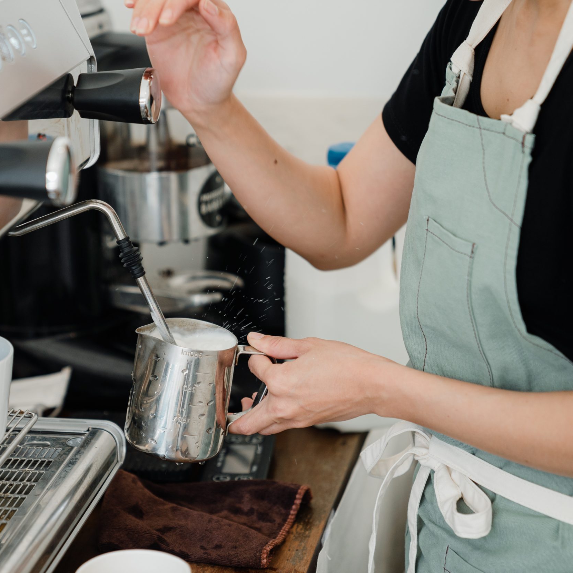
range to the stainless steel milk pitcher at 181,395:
101 centimetres.
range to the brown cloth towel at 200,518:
117 centimetres.
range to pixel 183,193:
152 centimetres.
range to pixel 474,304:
102 centimetres.
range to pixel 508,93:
105 centimetres.
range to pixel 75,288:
149 centimetres.
